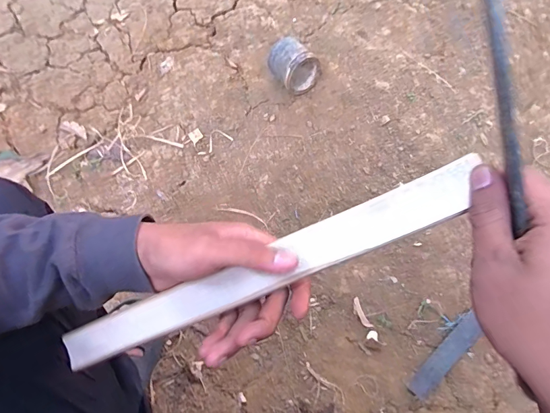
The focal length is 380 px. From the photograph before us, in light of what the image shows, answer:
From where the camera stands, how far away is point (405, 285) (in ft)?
2.376

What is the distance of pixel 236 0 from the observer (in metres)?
1.036

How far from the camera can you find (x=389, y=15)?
0.974 metres

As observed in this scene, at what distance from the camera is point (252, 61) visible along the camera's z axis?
935 millimetres

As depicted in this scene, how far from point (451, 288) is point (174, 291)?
57.7 centimetres

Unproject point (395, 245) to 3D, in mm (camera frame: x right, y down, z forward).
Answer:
(234, 75, 748)

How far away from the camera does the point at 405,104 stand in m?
0.862

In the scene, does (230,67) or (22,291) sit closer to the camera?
(22,291)

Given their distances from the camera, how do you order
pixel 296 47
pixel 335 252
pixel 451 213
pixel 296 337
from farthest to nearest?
pixel 296 47, pixel 296 337, pixel 335 252, pixel 451 213

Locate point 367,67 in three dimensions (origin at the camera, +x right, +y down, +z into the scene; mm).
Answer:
(219, -331, 914)

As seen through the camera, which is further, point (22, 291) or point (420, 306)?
point (420, 306)

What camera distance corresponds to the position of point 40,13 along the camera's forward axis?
3.482 feet

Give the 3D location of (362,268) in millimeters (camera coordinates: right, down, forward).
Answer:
(169, 119, 736)

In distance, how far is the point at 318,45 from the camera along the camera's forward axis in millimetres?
949

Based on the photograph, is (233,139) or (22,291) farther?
(233,139)

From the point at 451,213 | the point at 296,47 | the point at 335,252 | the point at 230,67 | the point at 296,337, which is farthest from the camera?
the point at 230,67

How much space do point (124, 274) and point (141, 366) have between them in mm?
412

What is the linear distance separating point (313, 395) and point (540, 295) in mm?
541

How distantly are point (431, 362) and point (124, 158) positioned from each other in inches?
29.04

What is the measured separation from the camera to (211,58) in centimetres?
95.0

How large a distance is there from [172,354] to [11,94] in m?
0.757

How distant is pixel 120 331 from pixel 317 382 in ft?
1.429

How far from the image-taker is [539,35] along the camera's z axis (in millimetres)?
942
